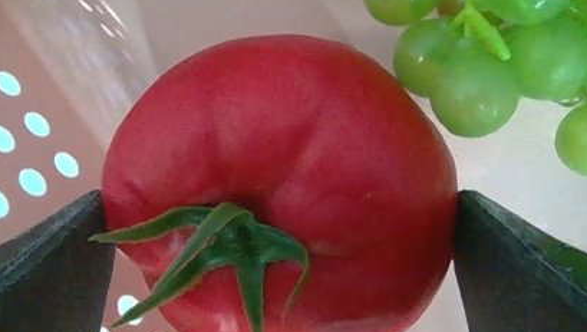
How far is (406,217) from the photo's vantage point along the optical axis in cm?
12.4

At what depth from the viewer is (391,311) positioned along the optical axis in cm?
12.7

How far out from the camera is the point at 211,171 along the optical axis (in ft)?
0.40

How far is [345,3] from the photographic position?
173 millimetres

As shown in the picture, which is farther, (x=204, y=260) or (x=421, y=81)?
(x=421, y=81)

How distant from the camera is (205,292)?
12.6cm

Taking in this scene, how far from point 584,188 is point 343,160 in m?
0.09

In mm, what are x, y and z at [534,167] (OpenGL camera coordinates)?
(68, 0, -174)

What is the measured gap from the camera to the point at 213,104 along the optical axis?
0.402 ft

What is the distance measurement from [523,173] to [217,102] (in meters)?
0.10

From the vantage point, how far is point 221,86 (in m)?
0.12

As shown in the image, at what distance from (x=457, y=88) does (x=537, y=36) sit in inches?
0.76

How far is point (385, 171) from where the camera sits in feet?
0.40

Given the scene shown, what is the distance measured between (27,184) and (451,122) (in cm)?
11.3

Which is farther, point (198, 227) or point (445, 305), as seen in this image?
point (445, 305)

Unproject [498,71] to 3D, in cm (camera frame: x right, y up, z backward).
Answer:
(4.3, 2.0, -12.9)

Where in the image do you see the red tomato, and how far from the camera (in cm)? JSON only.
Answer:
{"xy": [292, 150], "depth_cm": 12.0}

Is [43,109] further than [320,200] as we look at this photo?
Yes
